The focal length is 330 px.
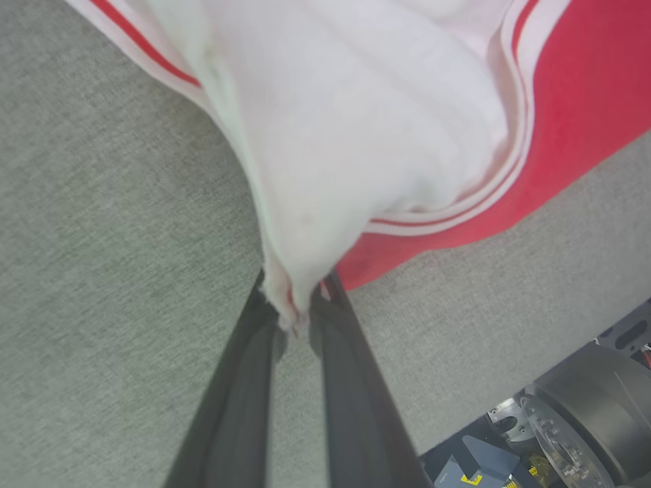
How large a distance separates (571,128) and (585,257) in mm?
66

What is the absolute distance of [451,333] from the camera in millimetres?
152

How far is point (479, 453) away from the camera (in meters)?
0.485

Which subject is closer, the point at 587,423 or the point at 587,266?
the point at 587,266

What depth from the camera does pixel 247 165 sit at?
0.360ft

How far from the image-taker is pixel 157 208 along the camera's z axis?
0.110 meters

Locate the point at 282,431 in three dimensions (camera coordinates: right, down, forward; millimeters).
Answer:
(-19, 84, 149)

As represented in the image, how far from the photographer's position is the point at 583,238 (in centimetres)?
15.2

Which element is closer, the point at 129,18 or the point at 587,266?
the point at 129,18

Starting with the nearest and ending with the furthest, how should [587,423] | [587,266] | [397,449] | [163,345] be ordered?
[397,449] → [163,345] → [587,266] → [587,423]

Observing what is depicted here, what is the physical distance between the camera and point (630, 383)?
33.7 cm

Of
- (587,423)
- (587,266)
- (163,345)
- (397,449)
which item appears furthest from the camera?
(587,423)

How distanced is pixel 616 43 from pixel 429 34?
75 millimetres

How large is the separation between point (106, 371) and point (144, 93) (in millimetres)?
101

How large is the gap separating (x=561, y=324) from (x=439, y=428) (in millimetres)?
83

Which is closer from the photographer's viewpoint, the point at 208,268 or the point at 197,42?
the point at 197,42

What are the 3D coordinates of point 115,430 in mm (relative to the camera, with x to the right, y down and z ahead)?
(-84, 76, 130)

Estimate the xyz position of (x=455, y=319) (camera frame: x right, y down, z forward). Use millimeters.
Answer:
(58, 34, 150)

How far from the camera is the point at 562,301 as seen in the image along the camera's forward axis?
164mm

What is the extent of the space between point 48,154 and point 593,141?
0.199m

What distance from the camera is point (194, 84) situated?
3.97 inches

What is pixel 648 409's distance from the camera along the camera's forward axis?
32.5 cm

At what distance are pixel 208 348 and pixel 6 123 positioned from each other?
10.1 cm
